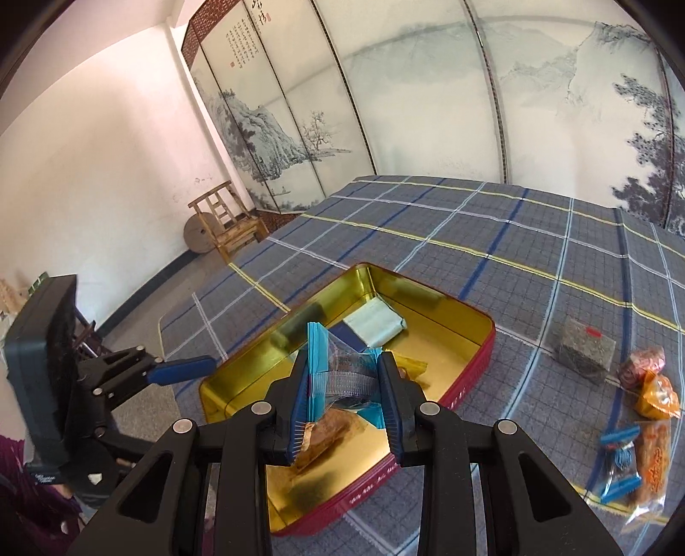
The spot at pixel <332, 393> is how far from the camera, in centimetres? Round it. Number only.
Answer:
10
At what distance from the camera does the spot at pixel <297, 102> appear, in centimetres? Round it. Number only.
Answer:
99
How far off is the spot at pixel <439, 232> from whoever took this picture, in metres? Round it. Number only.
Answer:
0.39
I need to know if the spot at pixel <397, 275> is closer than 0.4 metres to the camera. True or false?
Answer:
True.
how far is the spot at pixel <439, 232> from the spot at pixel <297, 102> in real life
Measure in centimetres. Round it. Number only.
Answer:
105
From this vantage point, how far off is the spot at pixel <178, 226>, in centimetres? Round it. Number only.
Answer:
252
